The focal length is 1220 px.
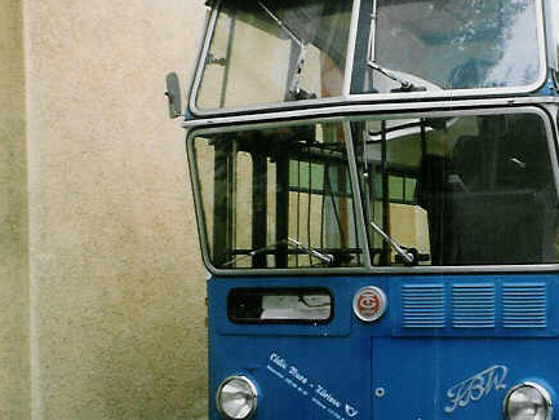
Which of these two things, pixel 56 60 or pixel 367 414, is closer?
pixel 367 414

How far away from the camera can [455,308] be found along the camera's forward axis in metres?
6.32

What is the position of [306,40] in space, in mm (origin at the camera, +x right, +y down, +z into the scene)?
(151, -936, 6754)

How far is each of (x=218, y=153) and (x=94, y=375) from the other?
1895 mm

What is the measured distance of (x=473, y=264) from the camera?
632 centimetres

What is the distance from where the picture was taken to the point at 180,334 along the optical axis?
8796mm

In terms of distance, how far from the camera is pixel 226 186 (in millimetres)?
6991

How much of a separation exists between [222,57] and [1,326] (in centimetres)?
212

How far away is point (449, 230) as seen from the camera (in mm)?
6361

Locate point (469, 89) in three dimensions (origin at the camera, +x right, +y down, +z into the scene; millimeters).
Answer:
(982, -623, 6265)

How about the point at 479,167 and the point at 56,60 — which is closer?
the point at 479,167

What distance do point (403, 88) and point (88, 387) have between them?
9.74ft

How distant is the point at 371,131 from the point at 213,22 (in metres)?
1.26

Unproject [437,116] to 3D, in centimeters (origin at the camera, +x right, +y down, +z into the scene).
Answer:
(82, -49, 632)

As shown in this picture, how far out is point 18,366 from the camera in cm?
745

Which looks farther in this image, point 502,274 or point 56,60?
point 56,60

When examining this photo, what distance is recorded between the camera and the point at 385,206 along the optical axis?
21.4 feet

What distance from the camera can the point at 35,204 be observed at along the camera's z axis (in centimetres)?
755

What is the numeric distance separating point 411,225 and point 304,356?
940mm

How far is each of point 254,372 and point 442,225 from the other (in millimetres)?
1368

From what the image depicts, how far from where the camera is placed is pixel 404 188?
646 centimetres
